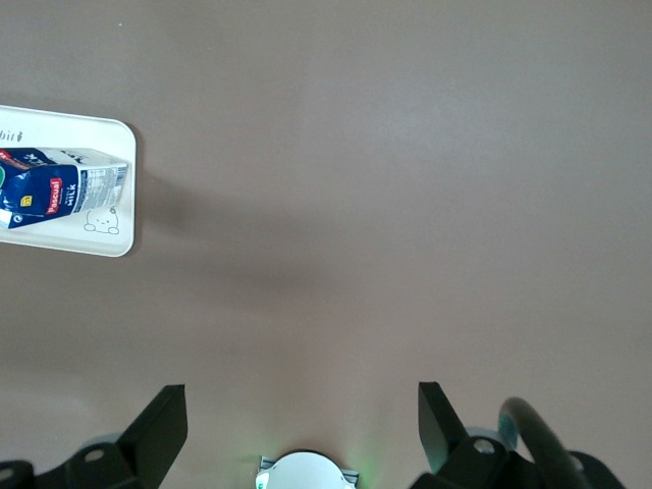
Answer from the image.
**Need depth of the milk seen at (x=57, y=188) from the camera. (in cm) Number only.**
48.5

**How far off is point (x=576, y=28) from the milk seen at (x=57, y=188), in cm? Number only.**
72.7

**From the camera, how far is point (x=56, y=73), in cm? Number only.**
59.9

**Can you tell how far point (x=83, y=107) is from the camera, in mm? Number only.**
608

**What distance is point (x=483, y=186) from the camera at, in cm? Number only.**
60.2

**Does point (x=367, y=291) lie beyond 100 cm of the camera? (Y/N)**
N

